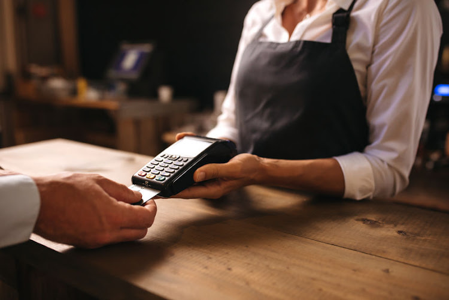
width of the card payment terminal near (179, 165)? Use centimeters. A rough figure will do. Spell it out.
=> Seven centimetres
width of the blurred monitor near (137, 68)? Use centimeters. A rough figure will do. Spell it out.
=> Thirty-one centimetres
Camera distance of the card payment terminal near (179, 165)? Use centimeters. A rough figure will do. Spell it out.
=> Eighty-two centimetres
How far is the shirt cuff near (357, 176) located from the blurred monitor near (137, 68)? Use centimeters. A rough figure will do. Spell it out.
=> One hundred eighty-eight centimetres
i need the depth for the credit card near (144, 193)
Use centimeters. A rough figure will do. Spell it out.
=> Eighty centimetres
